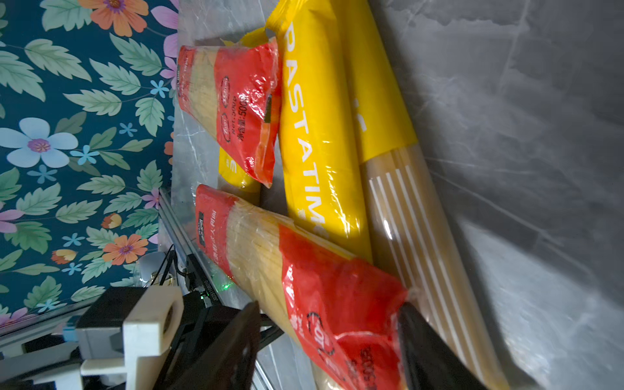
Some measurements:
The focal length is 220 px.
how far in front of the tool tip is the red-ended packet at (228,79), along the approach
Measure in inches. 4.5 in.
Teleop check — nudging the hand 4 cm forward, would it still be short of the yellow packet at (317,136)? Yes.
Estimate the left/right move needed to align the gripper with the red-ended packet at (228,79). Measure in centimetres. 6.9 cm to the left.
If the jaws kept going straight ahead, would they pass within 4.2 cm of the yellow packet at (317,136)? No.
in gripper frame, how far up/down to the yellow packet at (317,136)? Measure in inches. 2.2 in up.
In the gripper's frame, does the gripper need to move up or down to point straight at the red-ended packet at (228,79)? Up.
